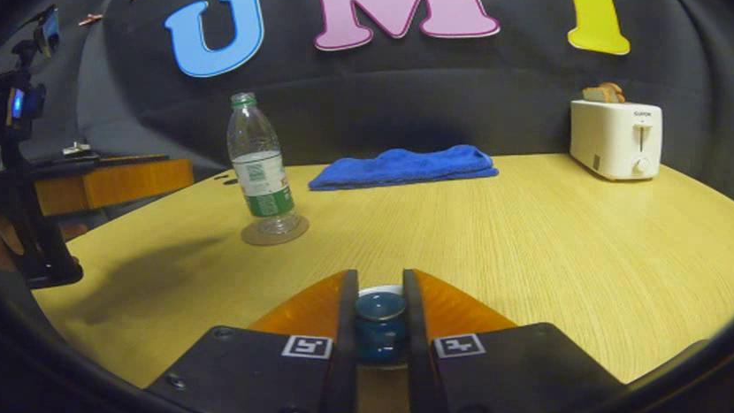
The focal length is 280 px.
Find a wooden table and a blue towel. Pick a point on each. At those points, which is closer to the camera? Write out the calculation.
Wooden table: pixel (562, 255), depth ≈ 23.4 cm
Blue towel: pixel (403, 166), depth ≈ 54.8 cm
Comparison: 23.4 < 54.8
Answer: wooden table
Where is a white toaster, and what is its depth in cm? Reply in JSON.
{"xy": [615, 138], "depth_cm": 33.7}
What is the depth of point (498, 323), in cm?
8.3
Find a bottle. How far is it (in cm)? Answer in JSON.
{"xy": [260, 164], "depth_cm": 32.8}
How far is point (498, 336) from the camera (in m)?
0.07
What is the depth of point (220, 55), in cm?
56.9
